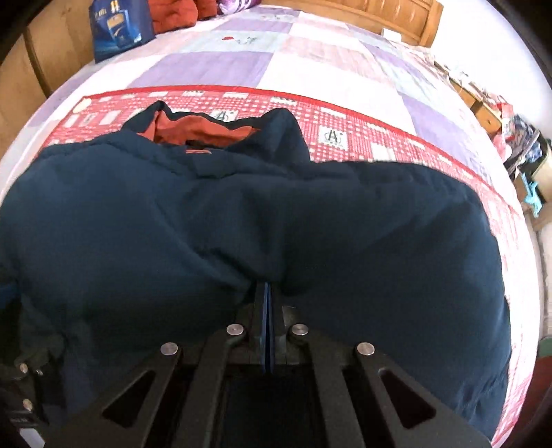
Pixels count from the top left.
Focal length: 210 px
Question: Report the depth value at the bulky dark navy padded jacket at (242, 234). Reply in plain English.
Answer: Somewhere near 12.7 centimeters.

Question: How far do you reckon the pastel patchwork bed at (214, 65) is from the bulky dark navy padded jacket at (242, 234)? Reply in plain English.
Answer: I'd say 41.4 centimeters.

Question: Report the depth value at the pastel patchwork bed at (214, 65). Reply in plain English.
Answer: 33.1 centimeters or so.

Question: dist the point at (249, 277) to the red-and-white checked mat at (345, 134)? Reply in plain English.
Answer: The distance is about 23.7 centimeters.

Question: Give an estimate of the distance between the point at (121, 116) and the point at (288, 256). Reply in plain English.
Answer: Estimated: 36.1 centimeters.

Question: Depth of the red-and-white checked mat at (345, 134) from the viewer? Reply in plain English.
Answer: It's 25.7 centimeters away.

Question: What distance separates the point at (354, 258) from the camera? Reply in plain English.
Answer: 12.5 centimeters from the camera.

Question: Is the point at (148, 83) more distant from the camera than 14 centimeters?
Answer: yes

